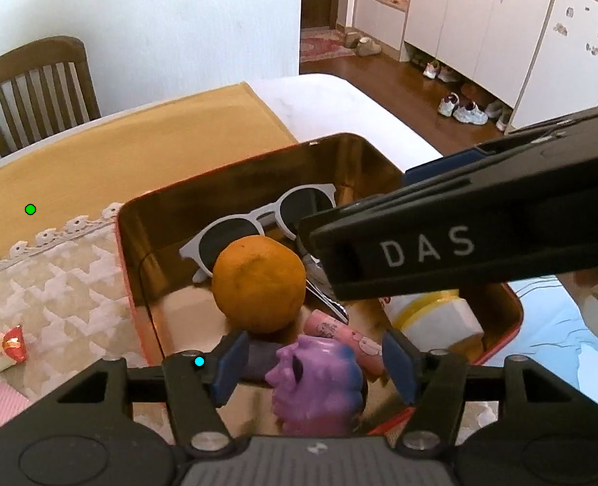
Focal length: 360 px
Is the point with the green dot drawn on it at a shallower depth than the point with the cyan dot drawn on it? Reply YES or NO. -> NO.
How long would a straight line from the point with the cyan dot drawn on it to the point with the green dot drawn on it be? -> 31.1 cm.
